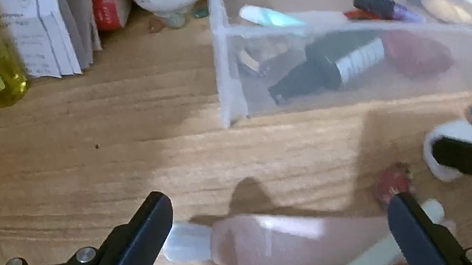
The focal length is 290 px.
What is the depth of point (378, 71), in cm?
20.1
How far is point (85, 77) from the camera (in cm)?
22.7
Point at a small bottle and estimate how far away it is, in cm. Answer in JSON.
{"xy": [338, 57], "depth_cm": 18.0}
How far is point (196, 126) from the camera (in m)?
0.200
